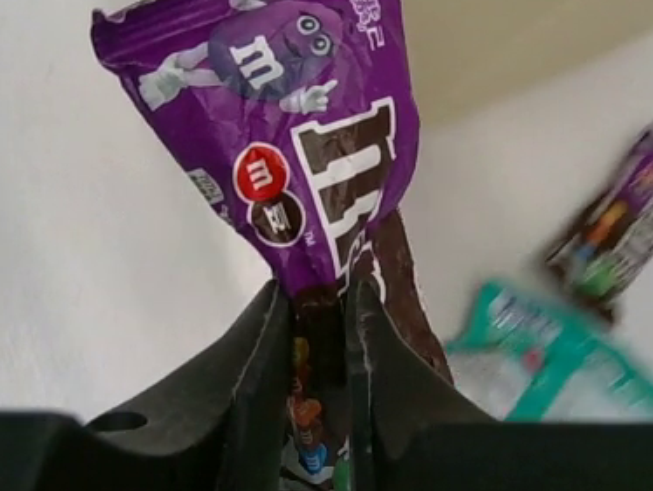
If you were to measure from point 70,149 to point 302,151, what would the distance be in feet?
0.97

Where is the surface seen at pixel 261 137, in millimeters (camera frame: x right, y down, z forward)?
(-11, -19, 120)

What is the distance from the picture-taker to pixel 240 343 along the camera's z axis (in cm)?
10.5

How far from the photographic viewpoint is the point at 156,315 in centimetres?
38.1

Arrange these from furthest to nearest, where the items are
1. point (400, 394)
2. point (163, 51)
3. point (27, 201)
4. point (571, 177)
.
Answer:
point (571, 177) > point (27, 201) > point (163, 51) > point (400, 394)

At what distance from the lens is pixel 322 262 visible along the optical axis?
12.8cm

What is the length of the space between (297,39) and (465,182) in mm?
319

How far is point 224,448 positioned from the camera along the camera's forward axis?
0.07m

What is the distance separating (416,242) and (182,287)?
14.0 centimetres

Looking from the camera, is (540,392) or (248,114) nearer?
(248,114)

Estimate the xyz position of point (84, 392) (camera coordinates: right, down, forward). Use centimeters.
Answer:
(-12.8, 7.8, 36.9)

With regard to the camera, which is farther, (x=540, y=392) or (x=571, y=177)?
(x=571, y=177)

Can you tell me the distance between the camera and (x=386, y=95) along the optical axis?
0.13 m

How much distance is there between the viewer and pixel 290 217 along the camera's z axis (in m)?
0.12

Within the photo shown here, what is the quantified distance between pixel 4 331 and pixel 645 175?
392mm

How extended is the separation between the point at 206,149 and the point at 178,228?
0.904ft

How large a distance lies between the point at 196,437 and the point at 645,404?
428mm

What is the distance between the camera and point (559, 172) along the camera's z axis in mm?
437

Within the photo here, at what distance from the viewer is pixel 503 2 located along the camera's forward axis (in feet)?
0.75

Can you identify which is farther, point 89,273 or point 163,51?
point 89,273

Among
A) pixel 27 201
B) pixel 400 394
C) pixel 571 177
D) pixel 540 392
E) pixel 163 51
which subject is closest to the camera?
pixel 400 394

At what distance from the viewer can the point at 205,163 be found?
12.2cm

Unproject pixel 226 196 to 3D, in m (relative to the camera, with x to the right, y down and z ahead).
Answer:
(-0.018, -0.009, 0.124)
